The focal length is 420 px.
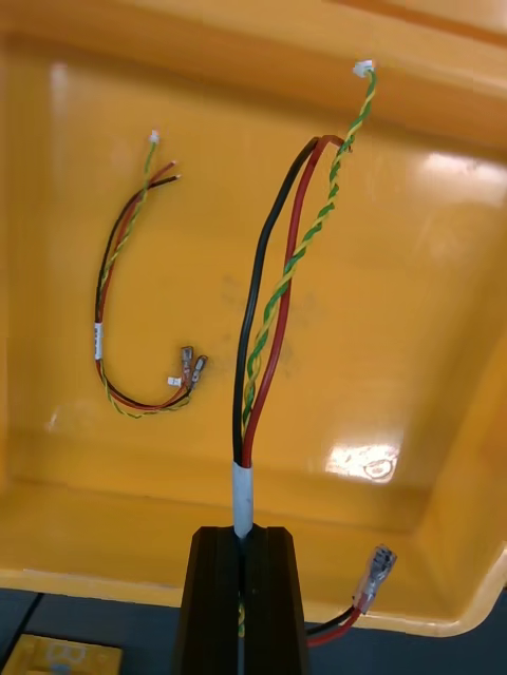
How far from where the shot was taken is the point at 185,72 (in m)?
0.195

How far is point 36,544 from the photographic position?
9.70 inches

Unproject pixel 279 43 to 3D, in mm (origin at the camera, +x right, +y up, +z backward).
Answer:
(12, 104, -145)

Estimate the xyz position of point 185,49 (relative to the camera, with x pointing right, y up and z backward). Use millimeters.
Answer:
(-24, 117, -168)

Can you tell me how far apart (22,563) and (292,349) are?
0.650 ft

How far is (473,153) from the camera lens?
21.8cm

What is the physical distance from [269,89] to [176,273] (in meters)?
0.104

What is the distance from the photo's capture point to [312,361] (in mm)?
260

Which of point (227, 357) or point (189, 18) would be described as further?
point (227, 357)

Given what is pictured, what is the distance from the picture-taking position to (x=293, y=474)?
0.292m

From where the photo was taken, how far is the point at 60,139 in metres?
0.209

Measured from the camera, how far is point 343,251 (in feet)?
0.772

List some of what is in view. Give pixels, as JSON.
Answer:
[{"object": "cable", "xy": [281, 331]}]

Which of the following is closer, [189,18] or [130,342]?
[189,18]

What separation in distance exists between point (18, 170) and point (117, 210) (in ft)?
0.176

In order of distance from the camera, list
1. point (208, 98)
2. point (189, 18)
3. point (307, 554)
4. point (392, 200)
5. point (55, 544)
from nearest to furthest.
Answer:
point (189, 18) < point (208, 98) < point (392, 200) < point (55, 544) < point (307, 554)

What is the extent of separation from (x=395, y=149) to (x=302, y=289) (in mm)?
88

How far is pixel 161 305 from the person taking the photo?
0.243 metres
